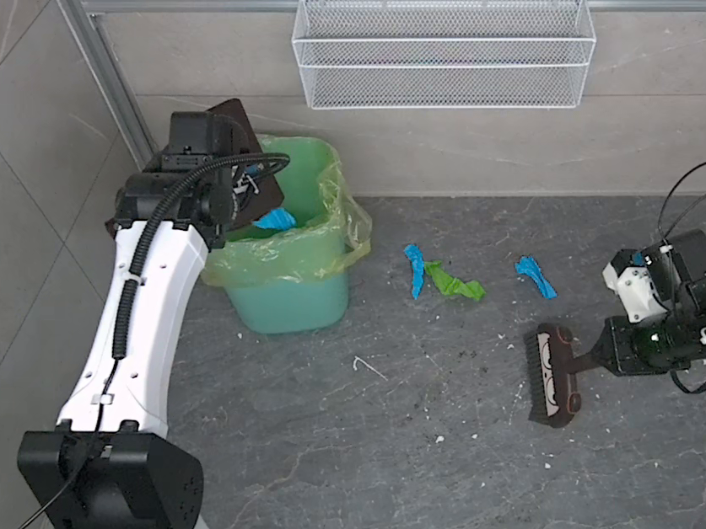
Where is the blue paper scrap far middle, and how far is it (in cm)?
(528, 265), 110.7 cm
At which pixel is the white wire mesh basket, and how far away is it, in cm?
(349, 53), 91.3 cm
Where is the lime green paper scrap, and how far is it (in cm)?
(468, 288), 106.9 cm
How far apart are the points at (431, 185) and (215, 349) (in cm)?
51.1
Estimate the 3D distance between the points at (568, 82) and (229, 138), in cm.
57.8
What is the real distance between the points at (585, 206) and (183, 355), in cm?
78.9
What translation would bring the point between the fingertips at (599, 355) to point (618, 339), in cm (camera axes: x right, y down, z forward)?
-0.6, -3.5, -10.3
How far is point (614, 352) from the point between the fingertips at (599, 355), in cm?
11.0
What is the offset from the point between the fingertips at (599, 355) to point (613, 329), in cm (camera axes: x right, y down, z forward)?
-1.1, -4.7, -10.1
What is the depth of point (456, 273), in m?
1.118
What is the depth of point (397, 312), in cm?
106.2
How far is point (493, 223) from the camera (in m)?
1.199
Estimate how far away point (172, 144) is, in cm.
59.5
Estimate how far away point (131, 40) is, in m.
1.008
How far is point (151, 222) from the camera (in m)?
0.510
